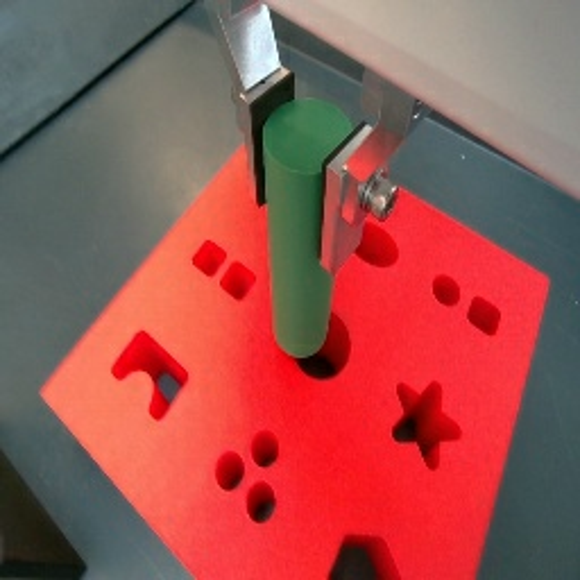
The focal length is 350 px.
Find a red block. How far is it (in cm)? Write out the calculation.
Pixel: (390, 442)
Endpoints: (88, 332), (510, 437)
Size in pixels = √((510 − 88)² + (437 − 332)²) = 435 px
Actual size ≈ 24.7 cm
Distance from the camera = focal length × actual size ÷ size in pixels = 350 × 24.7 ÷ 435 = 19.9 cm
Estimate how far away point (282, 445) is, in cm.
18.8
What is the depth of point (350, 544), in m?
0.203
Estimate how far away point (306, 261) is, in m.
0.145
